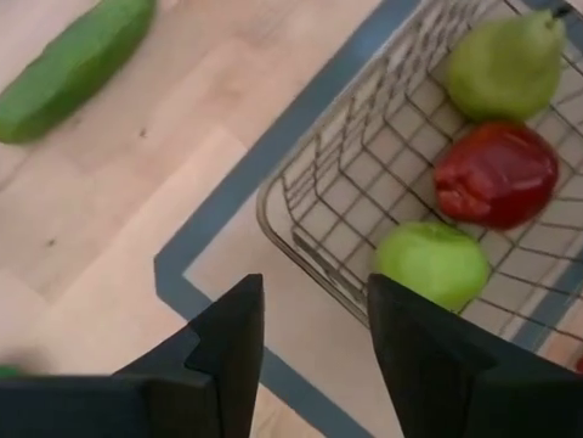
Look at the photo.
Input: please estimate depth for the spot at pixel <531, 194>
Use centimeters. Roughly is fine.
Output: Close to 27 centimeters.
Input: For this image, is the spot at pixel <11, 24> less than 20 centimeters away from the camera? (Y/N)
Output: N.
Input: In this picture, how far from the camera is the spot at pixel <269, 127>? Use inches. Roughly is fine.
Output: I'd say 13 inches.
